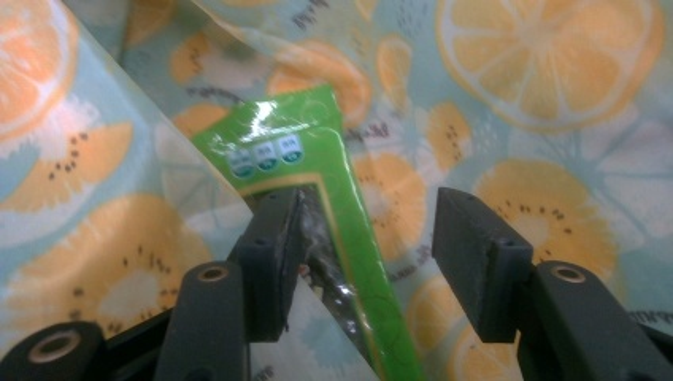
Would you say the green glossy packet at (334, 167) sits under 0.07 metres away from the camera?
Answer:
No.
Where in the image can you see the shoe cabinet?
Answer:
Shoe cabinet not visible.
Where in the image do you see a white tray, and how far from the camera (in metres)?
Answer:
No white tray visible.
